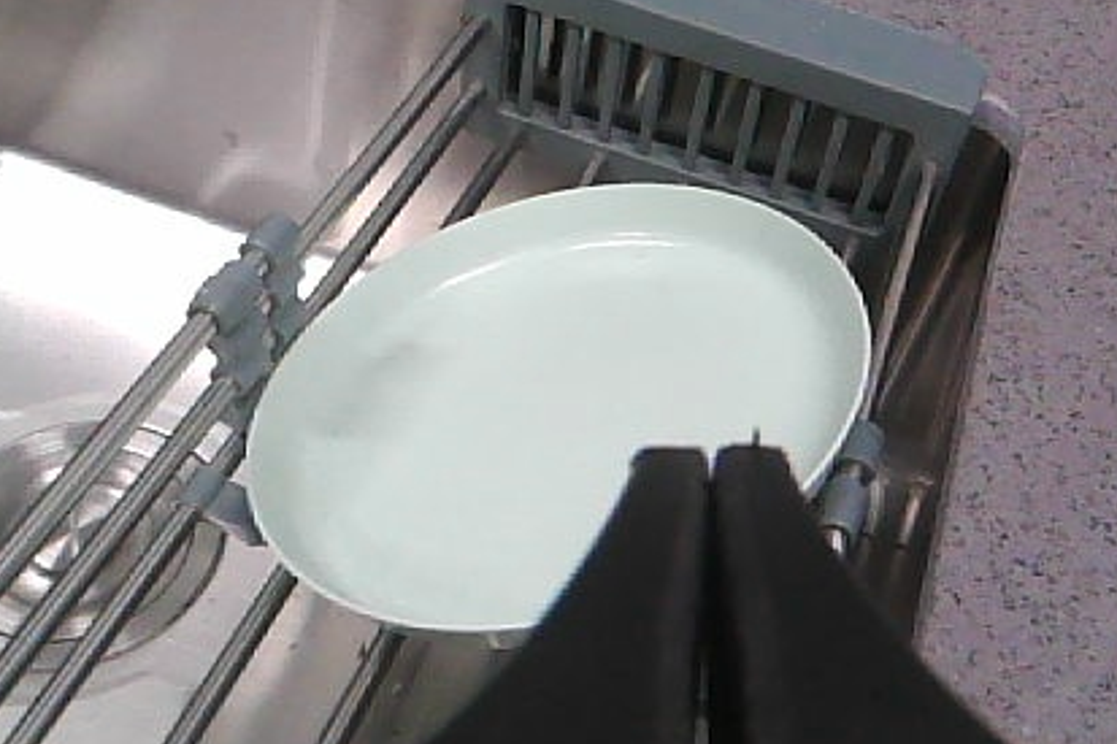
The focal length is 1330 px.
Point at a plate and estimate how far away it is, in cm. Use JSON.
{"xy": [442, 439], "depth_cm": 40.8}
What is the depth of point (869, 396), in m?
0.371
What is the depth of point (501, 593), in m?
0.353
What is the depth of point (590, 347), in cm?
43.1
